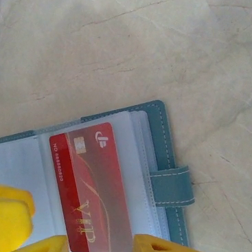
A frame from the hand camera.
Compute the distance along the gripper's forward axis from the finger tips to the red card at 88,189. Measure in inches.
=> Roughly 3.2 inches ahead of the tips.
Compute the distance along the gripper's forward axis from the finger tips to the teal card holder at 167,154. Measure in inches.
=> Roughly 3.0 inches ahead of the tips.
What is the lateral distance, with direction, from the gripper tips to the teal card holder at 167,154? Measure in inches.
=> 1.6 inches to the right, approximately.
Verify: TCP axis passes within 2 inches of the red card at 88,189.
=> yep
